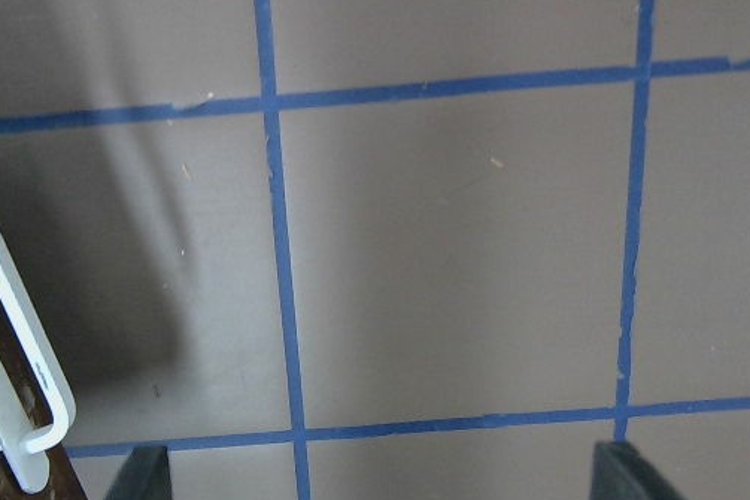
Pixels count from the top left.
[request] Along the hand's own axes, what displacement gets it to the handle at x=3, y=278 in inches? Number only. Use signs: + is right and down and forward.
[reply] (-6, 0, 6)
